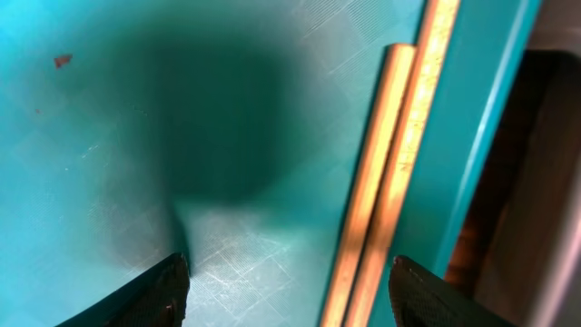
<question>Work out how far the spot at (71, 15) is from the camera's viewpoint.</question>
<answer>77 mm</answer>
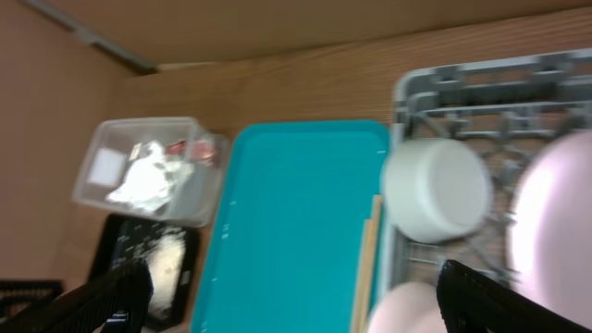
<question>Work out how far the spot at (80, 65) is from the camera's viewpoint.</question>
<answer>834 mm</answer>
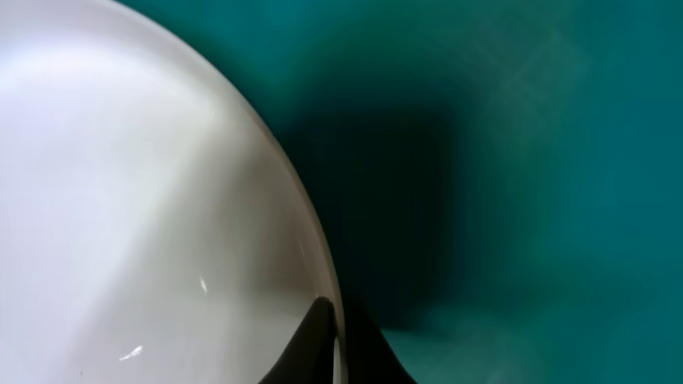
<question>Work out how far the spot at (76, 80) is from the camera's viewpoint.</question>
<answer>102 mm</answer>
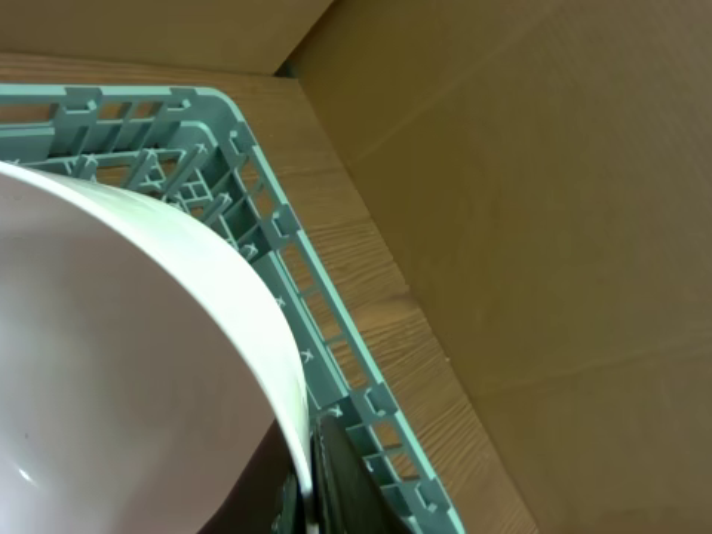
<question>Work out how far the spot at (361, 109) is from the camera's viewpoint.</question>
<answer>669 mm</answer>
